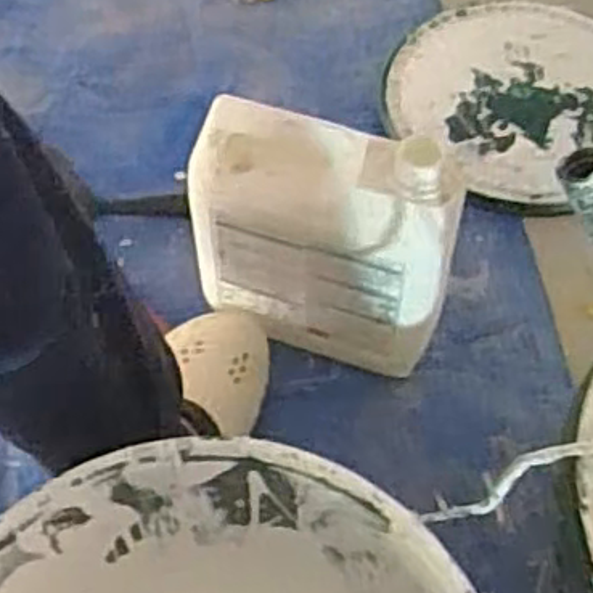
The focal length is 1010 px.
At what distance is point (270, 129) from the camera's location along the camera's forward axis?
759 millimetres

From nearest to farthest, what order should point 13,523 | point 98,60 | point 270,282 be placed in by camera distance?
1. point 13,523
2. point 270,282
3. point 98,60

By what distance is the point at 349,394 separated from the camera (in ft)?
3.035

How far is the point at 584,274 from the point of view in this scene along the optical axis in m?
1.013

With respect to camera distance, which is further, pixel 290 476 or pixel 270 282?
pixel 270 282

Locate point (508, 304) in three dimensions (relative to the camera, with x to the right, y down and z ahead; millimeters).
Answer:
(200, 7, 962)

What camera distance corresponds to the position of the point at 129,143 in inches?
42.55

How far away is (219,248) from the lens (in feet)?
2.771

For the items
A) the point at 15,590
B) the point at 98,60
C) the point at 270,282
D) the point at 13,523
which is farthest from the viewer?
the point at 98,60

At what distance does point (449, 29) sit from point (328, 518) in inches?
29.22

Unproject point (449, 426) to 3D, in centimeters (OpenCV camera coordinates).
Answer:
(13.3, 11.4, 89.5)

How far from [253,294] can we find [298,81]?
0.340 m

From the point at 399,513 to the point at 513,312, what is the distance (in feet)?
1.498

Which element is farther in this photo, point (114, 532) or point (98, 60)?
point (98, 60)

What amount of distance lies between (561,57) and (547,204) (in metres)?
0.221

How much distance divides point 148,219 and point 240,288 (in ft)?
0.565

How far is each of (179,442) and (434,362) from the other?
435mm

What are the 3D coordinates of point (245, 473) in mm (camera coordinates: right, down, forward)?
(-29, 99, 569)

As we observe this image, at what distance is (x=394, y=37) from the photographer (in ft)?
3.813

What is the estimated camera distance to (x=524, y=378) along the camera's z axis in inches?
35.98

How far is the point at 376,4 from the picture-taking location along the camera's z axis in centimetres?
119.3

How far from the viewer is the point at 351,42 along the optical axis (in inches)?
45.37

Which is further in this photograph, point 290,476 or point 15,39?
point 15,39
